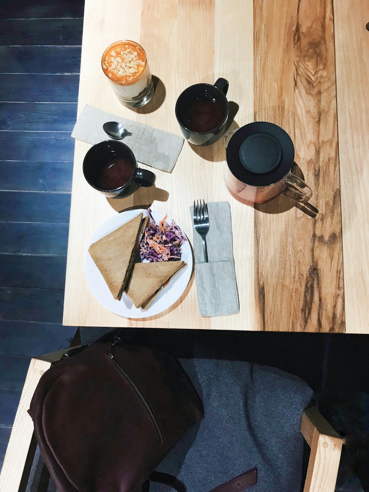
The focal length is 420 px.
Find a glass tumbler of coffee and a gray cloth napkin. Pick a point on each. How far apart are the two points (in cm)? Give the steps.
Glass tumbler of coffee: pixel (128, 72), depth: about 72.3 cm
Gray cloth napkin: pixel (217, 264), depth: about 73.0 cm
Difference in the image plane: about 36.1 cm
Depth difference = 73.0 - 72.3 = 0.7 cm
Straight-line distance = sqrt(difference in the image plane^2 + depth difference^2) = sqrt(36.1^2 + 0.7^2) = 36.1 cm
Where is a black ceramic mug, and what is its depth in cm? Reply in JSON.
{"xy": [114, 169], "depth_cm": 72.2}
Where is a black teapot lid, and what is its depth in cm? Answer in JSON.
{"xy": [260, 153], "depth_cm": 64.5}
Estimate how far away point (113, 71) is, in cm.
72.4
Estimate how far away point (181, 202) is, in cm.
75.6
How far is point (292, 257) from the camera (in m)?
0.733
